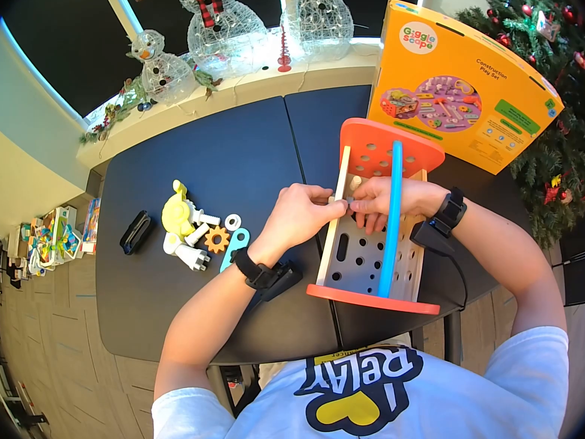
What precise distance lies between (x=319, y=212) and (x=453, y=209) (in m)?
0.187

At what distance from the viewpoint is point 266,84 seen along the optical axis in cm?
115.9

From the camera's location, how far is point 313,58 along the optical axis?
1088 mm

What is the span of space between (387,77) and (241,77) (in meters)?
1.053

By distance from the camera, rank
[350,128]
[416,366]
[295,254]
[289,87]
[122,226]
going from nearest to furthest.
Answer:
[416,366]
[350,128]
[295,254]
[122,226]
[289,87]

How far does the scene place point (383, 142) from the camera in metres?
0.324

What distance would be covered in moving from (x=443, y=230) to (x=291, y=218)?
217 millimetres

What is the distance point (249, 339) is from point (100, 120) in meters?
1.905

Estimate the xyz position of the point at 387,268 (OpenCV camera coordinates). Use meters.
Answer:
(0.112, 0.059, 0.252)

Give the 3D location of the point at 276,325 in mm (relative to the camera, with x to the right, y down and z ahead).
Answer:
(-29, 192, 385)

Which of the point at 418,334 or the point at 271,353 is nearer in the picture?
the point at 271,353

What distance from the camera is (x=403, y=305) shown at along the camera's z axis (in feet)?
0.743

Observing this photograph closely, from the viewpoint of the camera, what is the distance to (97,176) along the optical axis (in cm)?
150.7

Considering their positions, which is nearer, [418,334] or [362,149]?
[362,149]

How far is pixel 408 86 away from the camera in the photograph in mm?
344

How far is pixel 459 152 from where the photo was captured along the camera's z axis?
431 mm

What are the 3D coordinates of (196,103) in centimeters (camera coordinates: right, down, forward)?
(-57.8, -69.3, 116.0)

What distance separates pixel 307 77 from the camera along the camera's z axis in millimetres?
1147

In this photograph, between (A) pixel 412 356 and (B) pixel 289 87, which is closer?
(A) pixel 412 356

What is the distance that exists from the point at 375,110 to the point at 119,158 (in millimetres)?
778

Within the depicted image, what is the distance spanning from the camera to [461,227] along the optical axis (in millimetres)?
256

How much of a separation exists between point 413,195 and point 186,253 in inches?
15.94

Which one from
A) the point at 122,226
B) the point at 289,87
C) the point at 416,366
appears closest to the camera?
the point at 416,366
